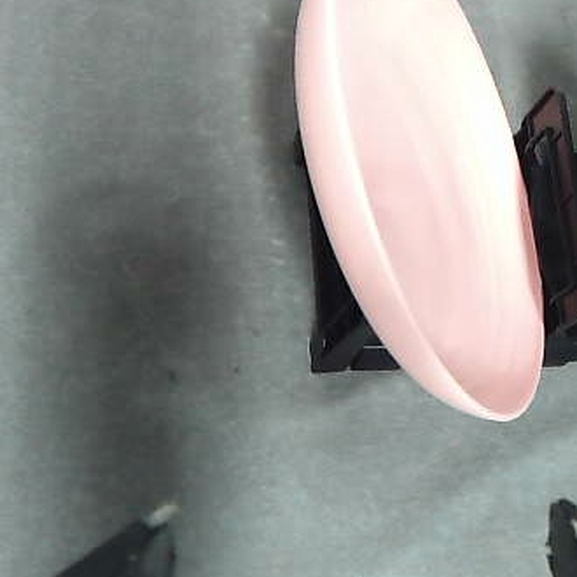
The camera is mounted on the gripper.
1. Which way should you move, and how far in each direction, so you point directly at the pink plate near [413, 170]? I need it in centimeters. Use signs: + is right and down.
+2.0, -2.1
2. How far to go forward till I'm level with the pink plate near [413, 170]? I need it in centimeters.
23.0
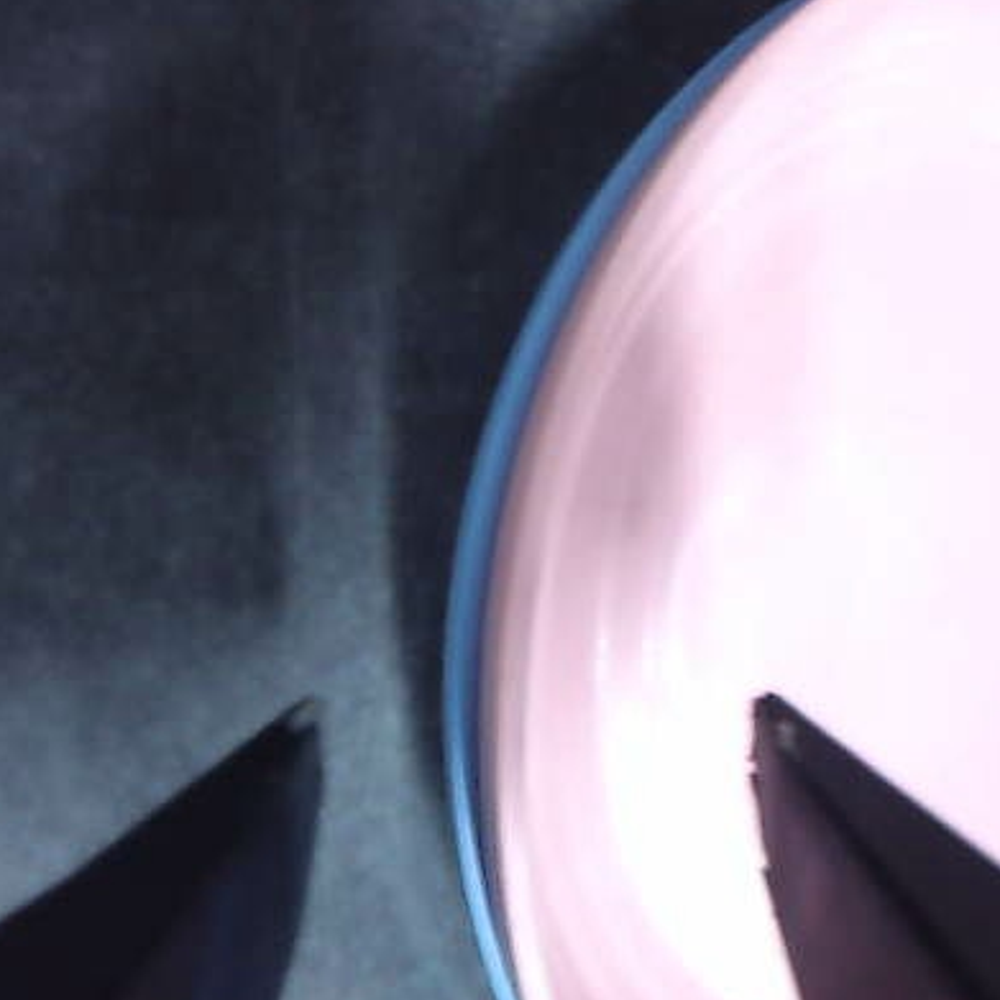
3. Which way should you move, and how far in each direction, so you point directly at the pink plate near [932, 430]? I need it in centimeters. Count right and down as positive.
+6.4, -0.8
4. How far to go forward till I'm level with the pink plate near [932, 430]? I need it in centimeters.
7.7
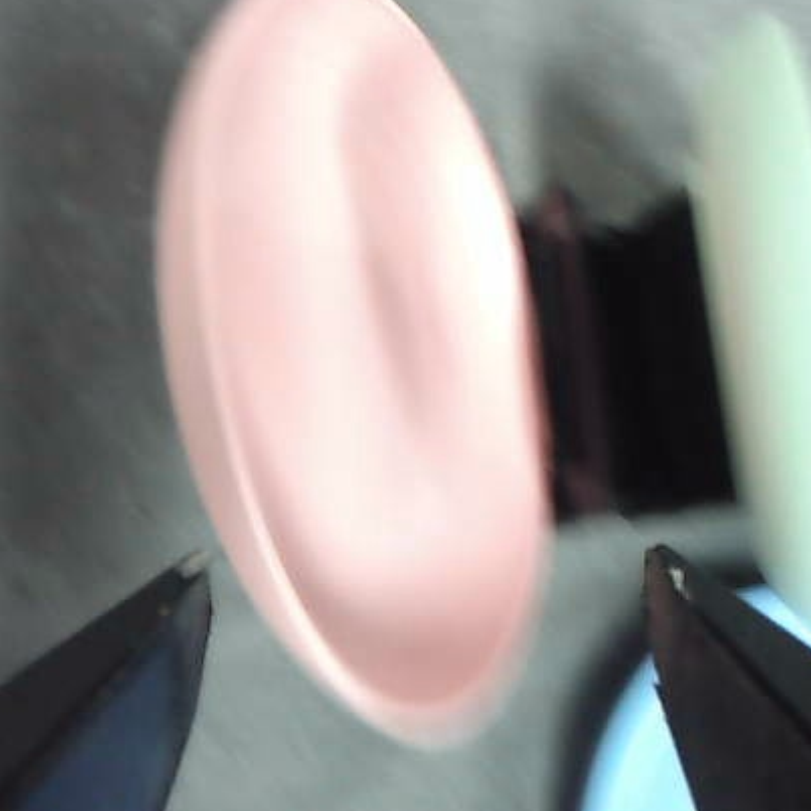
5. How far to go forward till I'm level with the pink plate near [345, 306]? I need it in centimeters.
14.6
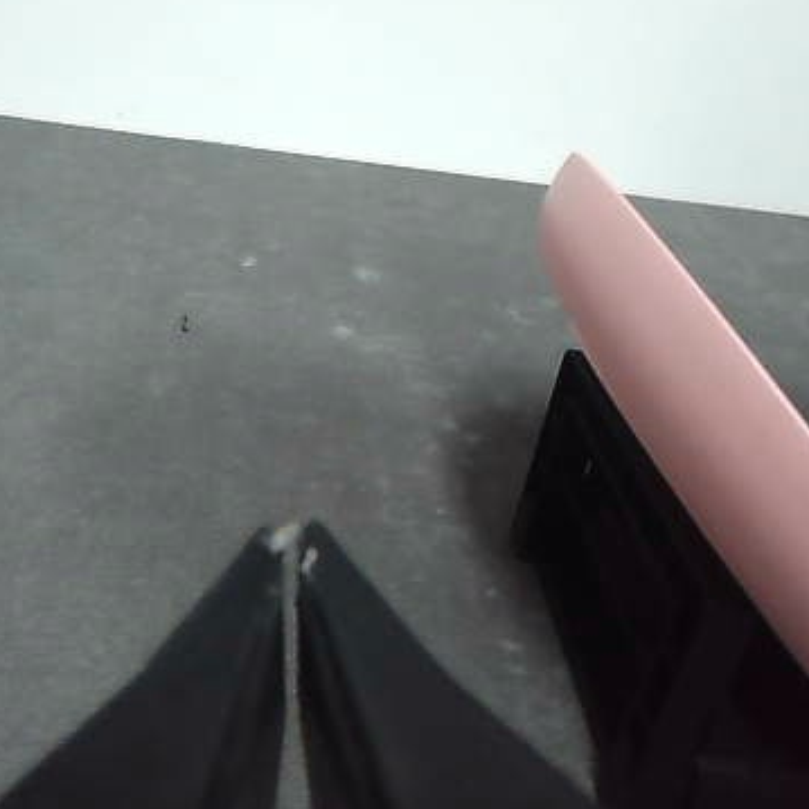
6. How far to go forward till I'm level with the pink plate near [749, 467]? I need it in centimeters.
7.2
